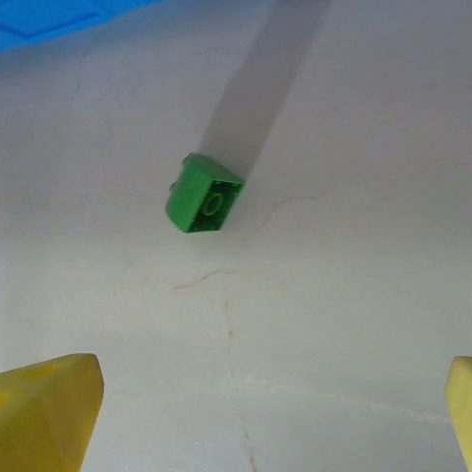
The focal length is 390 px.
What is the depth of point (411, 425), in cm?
17.7
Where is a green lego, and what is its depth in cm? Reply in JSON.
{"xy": [205, 192], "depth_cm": 18.0}
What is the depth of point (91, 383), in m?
0.090
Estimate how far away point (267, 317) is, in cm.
20.5
